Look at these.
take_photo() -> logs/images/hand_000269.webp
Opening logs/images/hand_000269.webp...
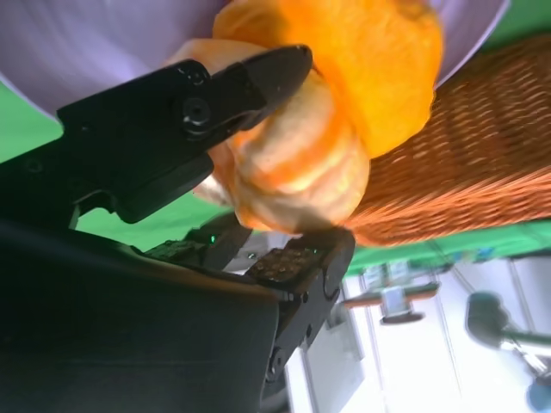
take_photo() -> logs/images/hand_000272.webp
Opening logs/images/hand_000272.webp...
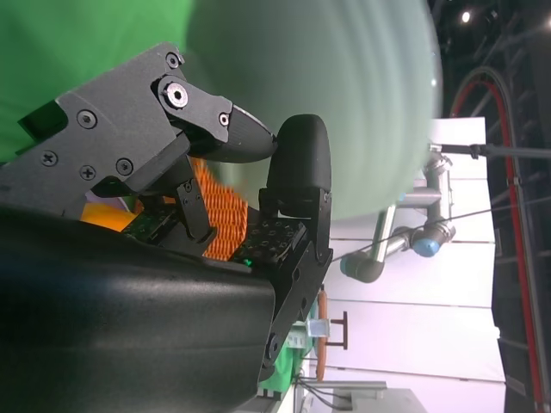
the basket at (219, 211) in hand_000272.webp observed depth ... 510 millimetres
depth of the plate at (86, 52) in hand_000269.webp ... 140 millimetres
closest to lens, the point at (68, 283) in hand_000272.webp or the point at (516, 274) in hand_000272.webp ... the point at (68, 283) in hand_000272.webp
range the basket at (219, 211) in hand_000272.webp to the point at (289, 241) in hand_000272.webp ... 398 millimetres
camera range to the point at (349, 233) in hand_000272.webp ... 2032 millimetres
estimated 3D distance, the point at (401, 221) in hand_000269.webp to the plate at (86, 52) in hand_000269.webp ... 285 millimetres
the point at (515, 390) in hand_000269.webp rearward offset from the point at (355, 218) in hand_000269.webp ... 1347 millimetres
